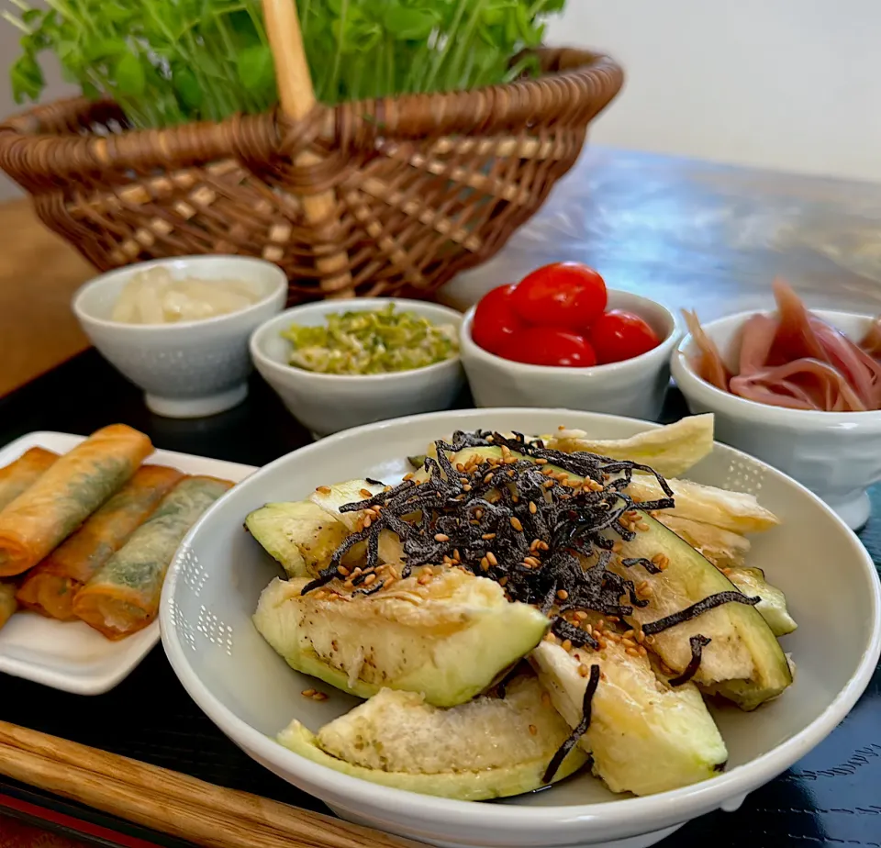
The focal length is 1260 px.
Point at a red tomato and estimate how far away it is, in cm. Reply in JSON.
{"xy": [561, 296], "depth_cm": 48.4}
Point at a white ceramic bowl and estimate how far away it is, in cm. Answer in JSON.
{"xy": [357, 389], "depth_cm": 48.5}
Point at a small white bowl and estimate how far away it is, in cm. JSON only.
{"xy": [579, 383], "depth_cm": 46.1}
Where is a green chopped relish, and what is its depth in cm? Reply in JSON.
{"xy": [372, 343], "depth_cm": 51.4}
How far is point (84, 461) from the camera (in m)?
0.465
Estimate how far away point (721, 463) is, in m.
0.420
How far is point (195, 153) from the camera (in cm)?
50.8
